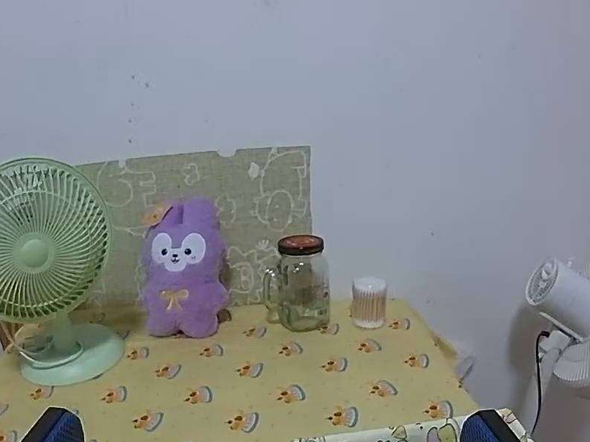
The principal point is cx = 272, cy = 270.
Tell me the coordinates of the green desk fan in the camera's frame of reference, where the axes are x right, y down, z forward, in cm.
-28.7, -5.6, 48.7
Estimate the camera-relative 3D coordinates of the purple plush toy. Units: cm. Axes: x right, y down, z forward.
-13.2, 1.4, 70.1
